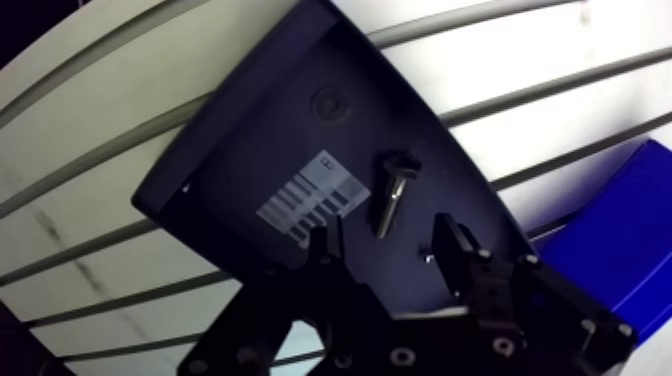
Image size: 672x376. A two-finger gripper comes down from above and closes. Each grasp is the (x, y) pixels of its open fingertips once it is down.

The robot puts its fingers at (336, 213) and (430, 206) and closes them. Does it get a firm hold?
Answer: Yes

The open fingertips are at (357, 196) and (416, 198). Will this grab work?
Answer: Yes

